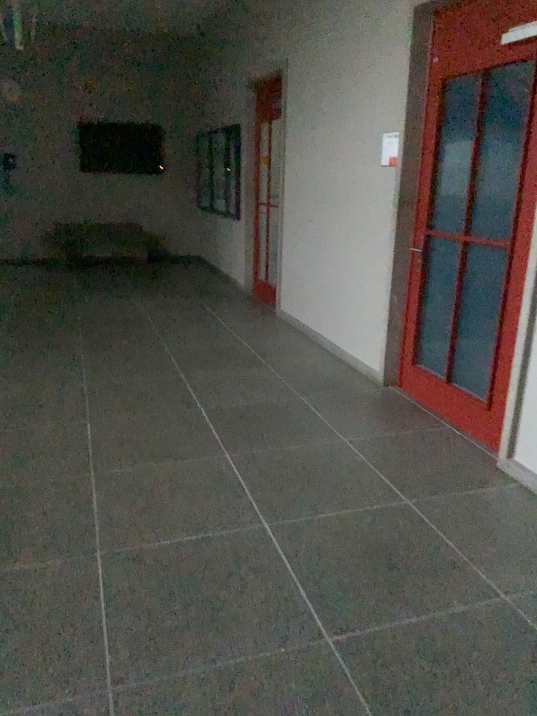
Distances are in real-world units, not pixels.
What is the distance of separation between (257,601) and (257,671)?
1.00ft

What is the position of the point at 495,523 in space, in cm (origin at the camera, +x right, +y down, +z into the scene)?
(98, 75, 256)

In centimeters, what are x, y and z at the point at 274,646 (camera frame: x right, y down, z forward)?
(2, 94, 188)

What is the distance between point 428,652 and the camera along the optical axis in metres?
1.87

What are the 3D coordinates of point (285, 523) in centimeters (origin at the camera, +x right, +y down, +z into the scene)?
(8, 74, 255)

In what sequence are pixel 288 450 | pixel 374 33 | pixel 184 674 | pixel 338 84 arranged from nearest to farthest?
pixel 184 674 → pixel 288 450 → pixel 374 33 → pixel 338 84

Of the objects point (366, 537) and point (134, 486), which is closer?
point (366, 537)

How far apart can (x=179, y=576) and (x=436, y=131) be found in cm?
288

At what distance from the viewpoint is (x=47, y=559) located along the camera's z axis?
228 cm

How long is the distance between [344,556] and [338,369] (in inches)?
93.2

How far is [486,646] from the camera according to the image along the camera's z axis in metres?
1.89

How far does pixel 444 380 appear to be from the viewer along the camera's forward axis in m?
3.64

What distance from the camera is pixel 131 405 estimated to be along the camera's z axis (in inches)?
147

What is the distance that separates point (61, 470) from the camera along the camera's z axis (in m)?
2.94

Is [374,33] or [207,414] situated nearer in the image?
[207,414]

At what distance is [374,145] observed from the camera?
4.09 meters

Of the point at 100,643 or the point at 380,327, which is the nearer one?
the point at 100,643

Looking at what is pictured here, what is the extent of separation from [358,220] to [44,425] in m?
2.59

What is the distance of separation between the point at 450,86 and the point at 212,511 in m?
2.69

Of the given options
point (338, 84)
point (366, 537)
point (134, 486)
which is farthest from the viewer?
point (338, 84)

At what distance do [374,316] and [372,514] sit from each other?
193 centimetres

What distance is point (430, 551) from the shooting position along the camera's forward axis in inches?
93.5

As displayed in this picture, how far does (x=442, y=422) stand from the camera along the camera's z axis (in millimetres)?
3615
